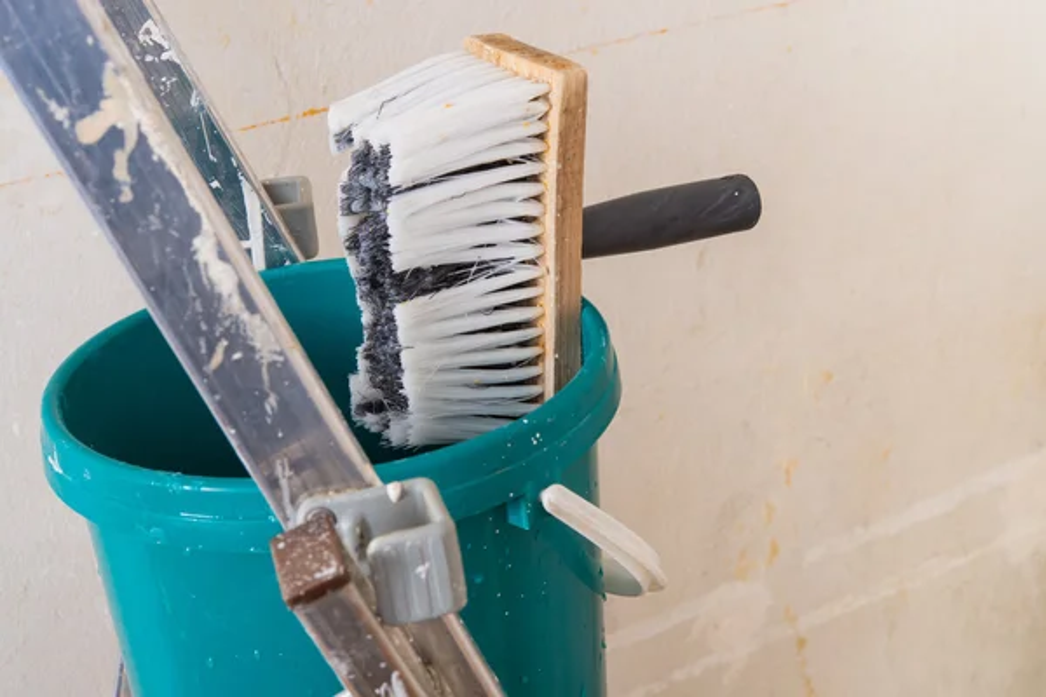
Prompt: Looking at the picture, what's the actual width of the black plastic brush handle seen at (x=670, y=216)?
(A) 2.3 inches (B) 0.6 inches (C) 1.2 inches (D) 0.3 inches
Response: C

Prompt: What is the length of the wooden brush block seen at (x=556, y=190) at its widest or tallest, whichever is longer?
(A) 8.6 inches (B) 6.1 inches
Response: B

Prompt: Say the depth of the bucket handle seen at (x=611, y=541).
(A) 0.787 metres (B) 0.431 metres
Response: A

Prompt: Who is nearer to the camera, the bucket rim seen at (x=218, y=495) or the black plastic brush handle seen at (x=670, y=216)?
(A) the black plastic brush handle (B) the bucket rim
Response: B

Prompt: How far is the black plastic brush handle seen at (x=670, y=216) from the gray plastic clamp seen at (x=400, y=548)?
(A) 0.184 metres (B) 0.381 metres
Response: B

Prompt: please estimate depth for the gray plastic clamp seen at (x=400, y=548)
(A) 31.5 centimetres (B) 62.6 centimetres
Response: B

